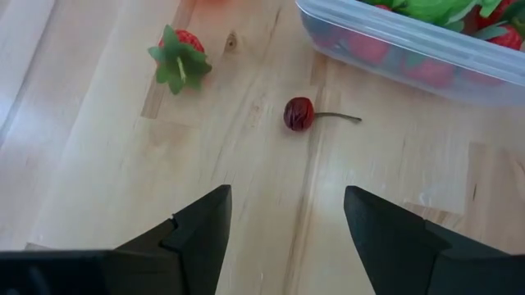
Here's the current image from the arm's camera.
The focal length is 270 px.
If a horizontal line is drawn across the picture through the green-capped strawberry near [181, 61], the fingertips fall below it.
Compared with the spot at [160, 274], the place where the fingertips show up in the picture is higher.
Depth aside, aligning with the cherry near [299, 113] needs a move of 1 centimetre right and 2 centimetres up.
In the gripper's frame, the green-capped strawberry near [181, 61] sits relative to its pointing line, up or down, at 5 centimetres up.
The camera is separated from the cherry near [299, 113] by 16 centimetres.
